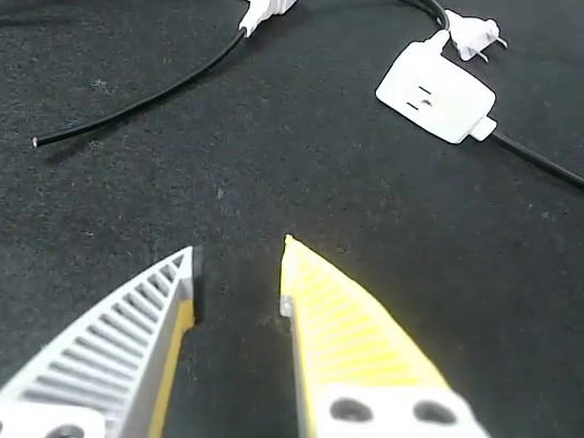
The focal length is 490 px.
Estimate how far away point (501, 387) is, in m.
0.178
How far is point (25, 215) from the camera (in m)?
0.196
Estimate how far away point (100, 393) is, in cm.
8.3
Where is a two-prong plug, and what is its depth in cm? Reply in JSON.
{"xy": [470, 31], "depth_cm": 28.4}
